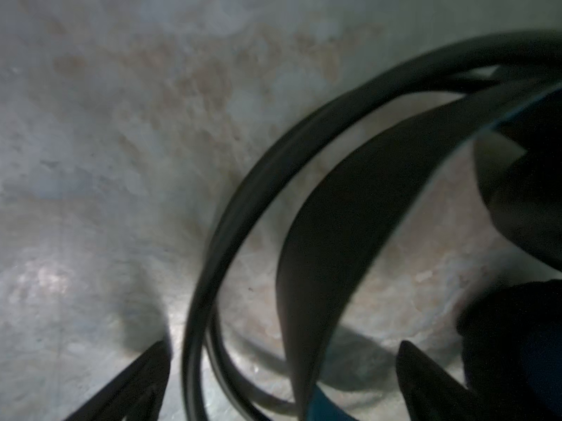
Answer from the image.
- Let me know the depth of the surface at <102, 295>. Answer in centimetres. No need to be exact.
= 8
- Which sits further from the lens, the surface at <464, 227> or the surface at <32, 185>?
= surface at <464, 227>
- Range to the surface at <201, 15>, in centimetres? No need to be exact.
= 7
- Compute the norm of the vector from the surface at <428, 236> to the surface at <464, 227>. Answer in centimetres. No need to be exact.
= 2
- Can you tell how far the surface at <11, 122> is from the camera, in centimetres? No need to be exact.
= 7
